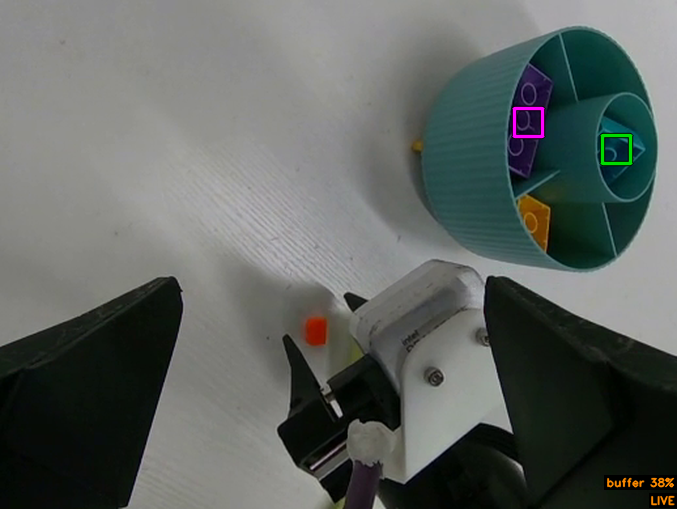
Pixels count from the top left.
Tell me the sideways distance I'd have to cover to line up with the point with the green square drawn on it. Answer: Right: 0.168 meters
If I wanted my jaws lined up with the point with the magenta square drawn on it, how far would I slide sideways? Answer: Right: 0.113 meters
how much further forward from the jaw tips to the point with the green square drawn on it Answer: 0.149 meters
